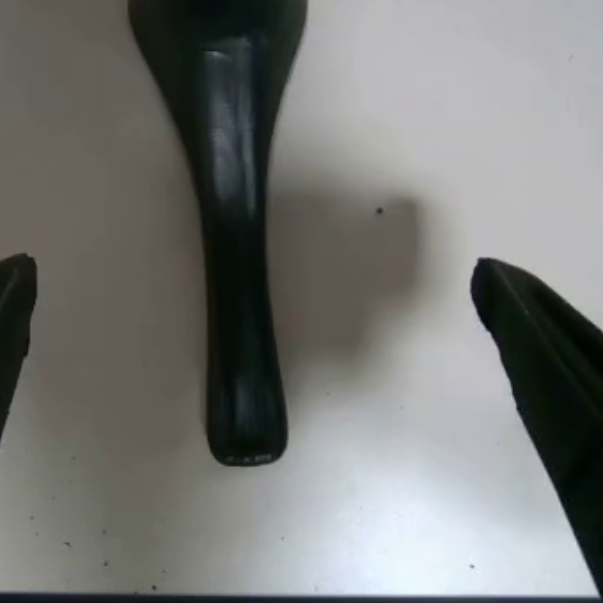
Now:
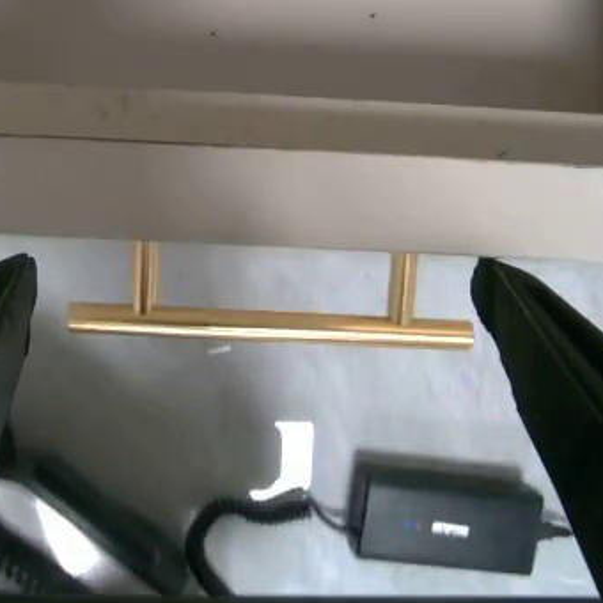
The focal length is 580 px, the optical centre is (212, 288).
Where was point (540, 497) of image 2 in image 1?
out of view
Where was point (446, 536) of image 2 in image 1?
out of view
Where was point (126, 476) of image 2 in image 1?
out of view
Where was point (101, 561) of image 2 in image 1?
out of view
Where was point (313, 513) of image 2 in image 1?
out of view
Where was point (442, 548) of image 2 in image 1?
out of view
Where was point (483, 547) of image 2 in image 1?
out of view
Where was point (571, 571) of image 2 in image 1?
out of view
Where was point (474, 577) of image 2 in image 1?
out of view
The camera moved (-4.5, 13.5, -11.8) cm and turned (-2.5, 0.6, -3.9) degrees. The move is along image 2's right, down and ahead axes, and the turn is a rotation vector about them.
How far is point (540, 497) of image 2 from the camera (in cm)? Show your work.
In image 1: out of view, so can't triangulate
Estimated depth ≈ 68.2 cm
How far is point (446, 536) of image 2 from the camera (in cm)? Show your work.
In image 1: out of view, so can't triangulate
Estimated depth ≈ 67.8 cm
